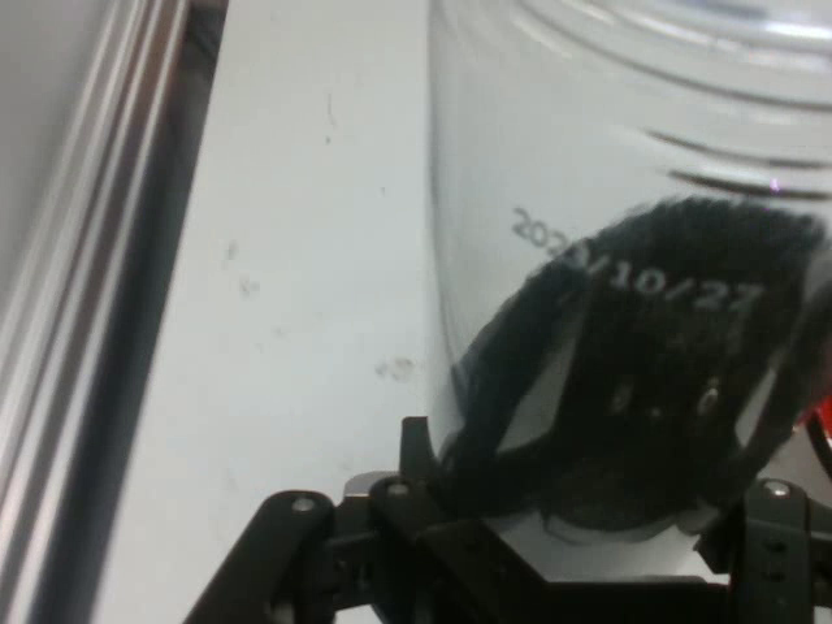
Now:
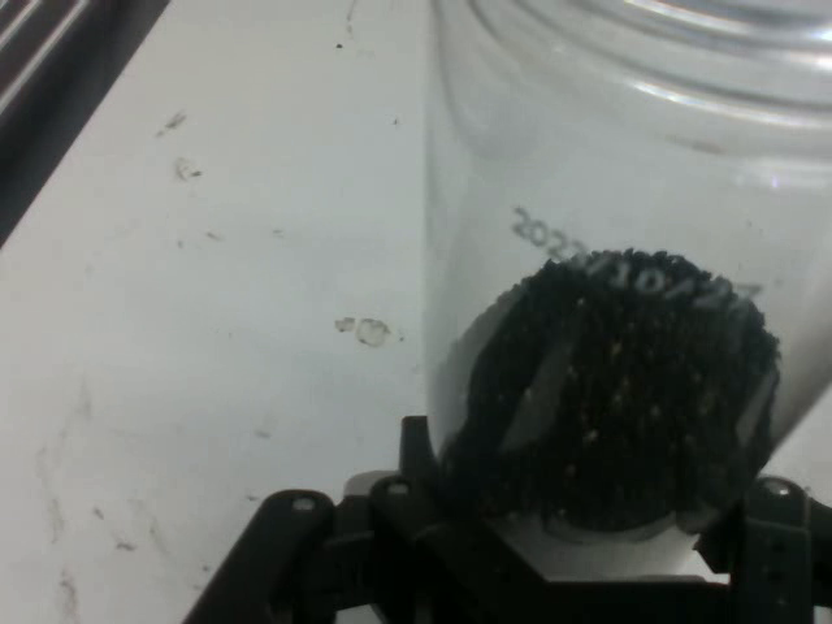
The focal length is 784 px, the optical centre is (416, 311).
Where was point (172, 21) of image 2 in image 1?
[203, 163]
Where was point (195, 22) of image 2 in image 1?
[219, 157]
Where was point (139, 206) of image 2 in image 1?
[224, 326]
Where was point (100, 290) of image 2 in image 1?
[218, 399]
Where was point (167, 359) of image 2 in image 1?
[273, 435]
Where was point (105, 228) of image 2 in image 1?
[208, 351]
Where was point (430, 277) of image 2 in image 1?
[434, 311]
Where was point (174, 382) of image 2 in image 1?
[283, 451]
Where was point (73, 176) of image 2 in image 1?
[176, 318]
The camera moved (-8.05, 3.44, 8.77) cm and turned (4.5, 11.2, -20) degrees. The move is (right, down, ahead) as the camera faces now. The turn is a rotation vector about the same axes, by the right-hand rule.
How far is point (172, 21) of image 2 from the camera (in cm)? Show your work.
In image 1: (203, 163)
Lens distortion: small
Corrected for the turn = (203, 163) rotated by (-4.5, -11.2, 20) degrees = (93, 123)
Disparity in y = 123 - 21 = 102 px
Pixels from centre = 123 - 311 = -188 px
Depth = (focal length * move down - pixels from centre * move ahead) / disparity = (784 * 3.44 - (-188) * 8.77) / 102 = (2696.96 - (-1648.76)) / 102 = 4345.72 / 102 = 42.6 cm
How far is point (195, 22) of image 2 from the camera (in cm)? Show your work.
In image 1: (219, 157)
Lens distortion: small
Corrected for the turn = (219, 157) rotated by (-4.5, -11.2, 20) degrees = (112, 123)
Disparity in y = 123 - 22 = 101 px
Pixels from centre = 123 - 311 = -188 px
Depth = (focal length * move down - pixels from centre * move ahead) / disparity = (784 * 3.44 - (-188) * 8.77) / 101 = (2696.96 - (-1648.76)) / 101 = 4345.72 / 101 = 43.0 cm
